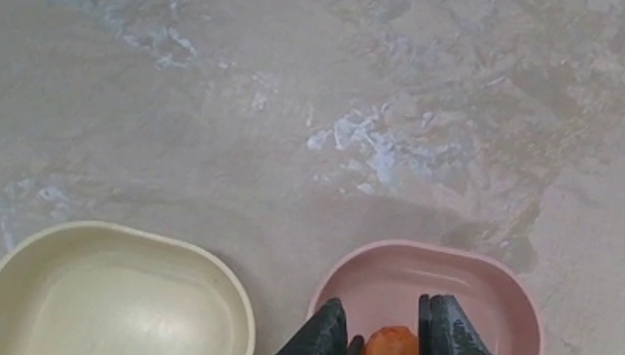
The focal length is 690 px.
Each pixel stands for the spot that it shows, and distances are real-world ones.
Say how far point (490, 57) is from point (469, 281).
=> 11.9 cm
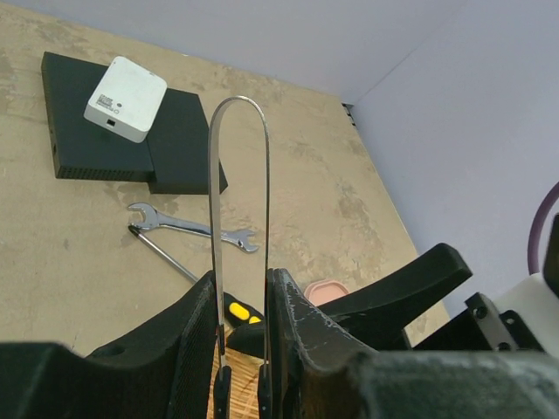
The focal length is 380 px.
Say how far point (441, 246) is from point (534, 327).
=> 5.2 cm
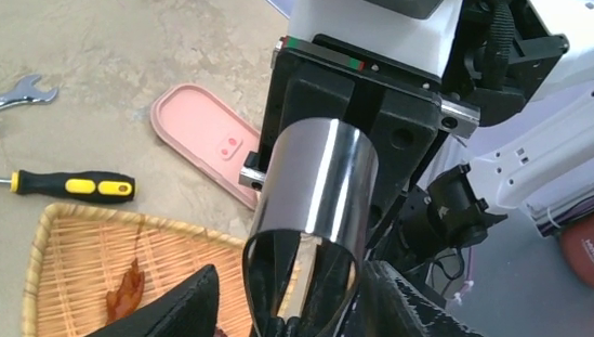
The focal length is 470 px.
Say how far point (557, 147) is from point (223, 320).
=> 37.1 cm
